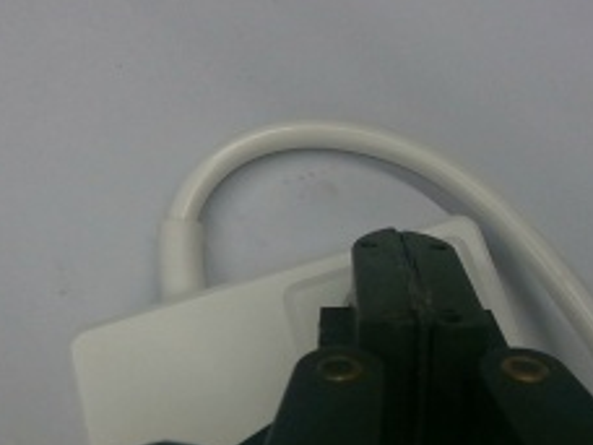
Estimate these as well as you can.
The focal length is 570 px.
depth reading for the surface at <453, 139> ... 14.1 centimeters.
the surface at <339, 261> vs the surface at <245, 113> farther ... The surface at <245, 113>.
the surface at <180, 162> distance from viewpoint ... 14.5 centimeters.
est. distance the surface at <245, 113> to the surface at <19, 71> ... 6.1 centimeters.
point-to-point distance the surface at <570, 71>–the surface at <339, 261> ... 9.1 centimeters.
